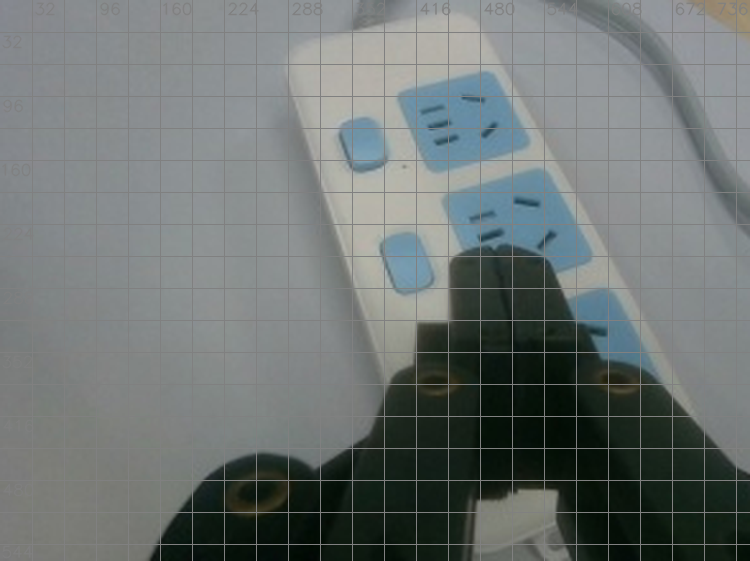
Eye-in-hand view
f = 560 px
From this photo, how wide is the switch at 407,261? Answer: 12 mm
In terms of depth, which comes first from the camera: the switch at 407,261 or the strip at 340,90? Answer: the switch
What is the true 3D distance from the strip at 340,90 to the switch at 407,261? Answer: 67 mm
